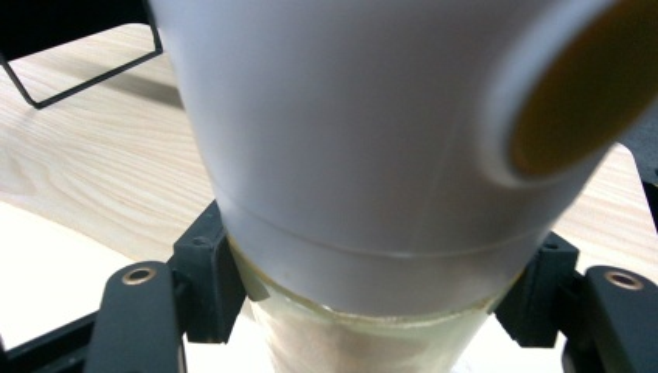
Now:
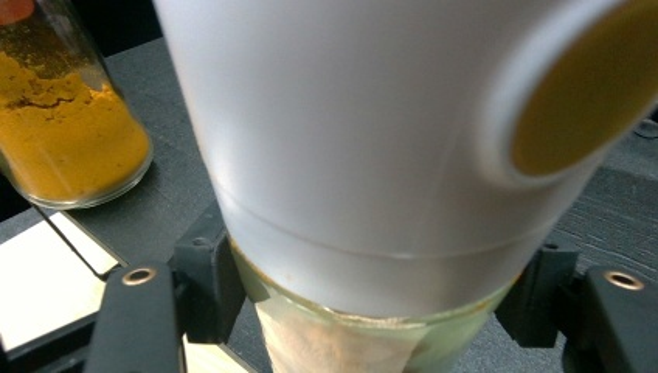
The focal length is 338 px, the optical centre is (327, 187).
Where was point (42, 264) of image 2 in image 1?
out of view
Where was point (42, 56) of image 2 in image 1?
out of view
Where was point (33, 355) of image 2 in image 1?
on the gripper
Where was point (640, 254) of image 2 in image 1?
out of view
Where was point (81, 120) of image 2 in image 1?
out of view
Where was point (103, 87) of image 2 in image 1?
out of view
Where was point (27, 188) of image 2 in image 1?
out of view
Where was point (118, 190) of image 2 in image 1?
out of view
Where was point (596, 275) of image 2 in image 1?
on the gripper
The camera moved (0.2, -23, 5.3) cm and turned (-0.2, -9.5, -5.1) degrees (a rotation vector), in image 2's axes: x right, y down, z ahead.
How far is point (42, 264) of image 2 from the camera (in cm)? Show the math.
Match in image 1: out of view, so can't triangulate
Depth by eye ~ 40.5 cm
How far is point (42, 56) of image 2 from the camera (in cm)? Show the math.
Match in image 1: out of view, so can't triangulate
Depth by eye ~ 13.8 cm
